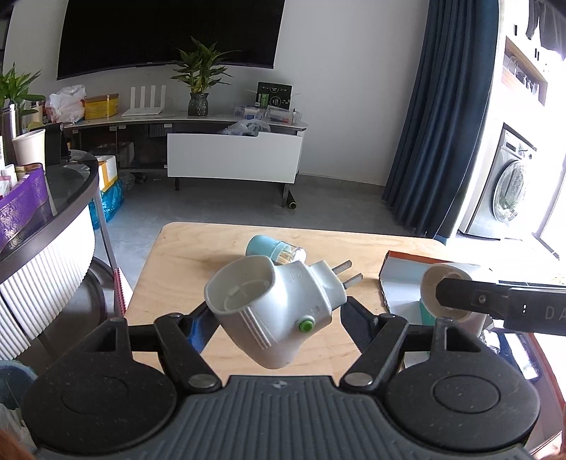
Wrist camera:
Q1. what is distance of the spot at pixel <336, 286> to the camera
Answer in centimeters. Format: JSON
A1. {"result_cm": 12.4}

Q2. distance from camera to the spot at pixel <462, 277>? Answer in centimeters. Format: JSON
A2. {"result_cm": 13.5}

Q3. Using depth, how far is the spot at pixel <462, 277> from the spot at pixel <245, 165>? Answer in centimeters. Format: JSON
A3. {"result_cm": 106.9}

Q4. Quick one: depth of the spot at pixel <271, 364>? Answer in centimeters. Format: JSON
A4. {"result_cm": 11.7}

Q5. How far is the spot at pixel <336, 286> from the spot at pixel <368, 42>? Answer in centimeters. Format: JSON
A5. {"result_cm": 163.0}

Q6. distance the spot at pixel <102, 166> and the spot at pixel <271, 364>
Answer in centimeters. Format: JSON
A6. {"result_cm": 117.6}

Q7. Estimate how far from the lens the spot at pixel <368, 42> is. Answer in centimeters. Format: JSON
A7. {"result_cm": 114.5}

